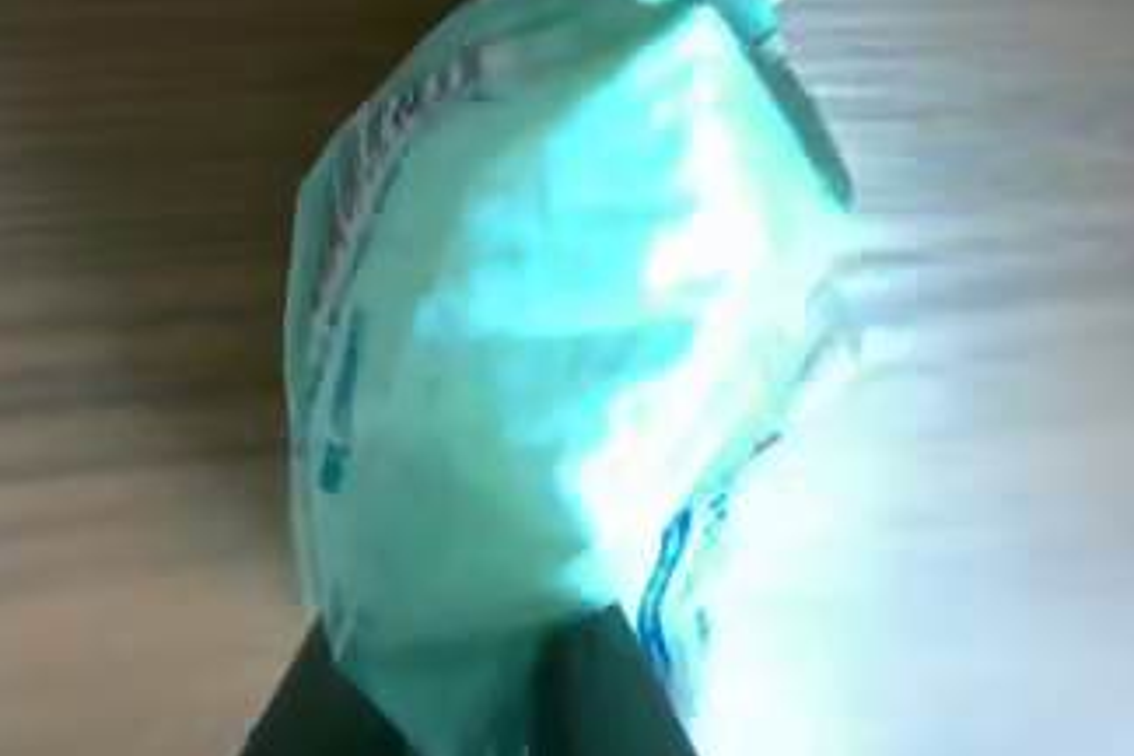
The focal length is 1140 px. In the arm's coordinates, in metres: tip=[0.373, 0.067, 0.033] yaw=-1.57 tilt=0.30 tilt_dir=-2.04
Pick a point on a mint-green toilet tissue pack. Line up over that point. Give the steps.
Mint-green toilet tissue pack: at (565, 327)
Where the gripper would land: (366, 351)
Error right in the image ≈ 0.008 m
Error up in the image ≈ 0.031 m
Image right, in the arm's axes = (cos(yaw), sin(yaw)) = (cos(-1.57), sin(-1.57)) = (0.001, -1.000)
Image up, in the arm's axes = (-sin(yaw), cos(yaw)) = (1.000, 0.001)
Move = error right × image right + error up × image up = 0.008 × (0.001, -1.000) + 0.031 × (1.000, 0.001) = (0.031, -0.008) m
Goal = tip + move = (0.373, 0.067) + (0.031, -0.008) = (0.404, 0.059) m
Length of the move = √(0.031² + (-0.008)²) = 0.032 m
Lined up before the move (within 0.02 m)? 0.032 ≥ 0.02, so no
